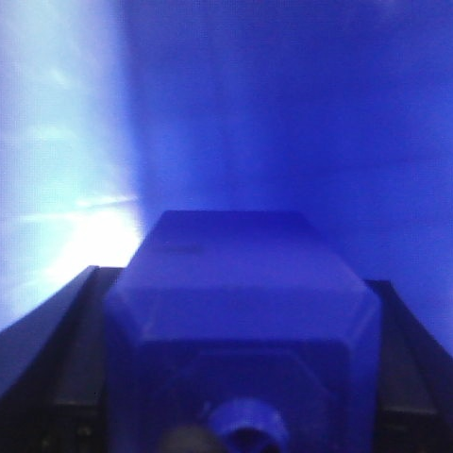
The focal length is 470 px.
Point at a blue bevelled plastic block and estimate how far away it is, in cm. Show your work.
Location: (243, 330)
Edge pixels: (107, 332), (378, 332)
Apparent span = 378 - 107 = 271 px
Physical span ≈ 4.3 cm
Depth = focal length · physical span / apparent span = 470 · 4.3 / 271 = 7.5 cm
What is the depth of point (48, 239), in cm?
19.7
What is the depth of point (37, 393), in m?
0.07
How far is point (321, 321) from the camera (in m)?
0.07
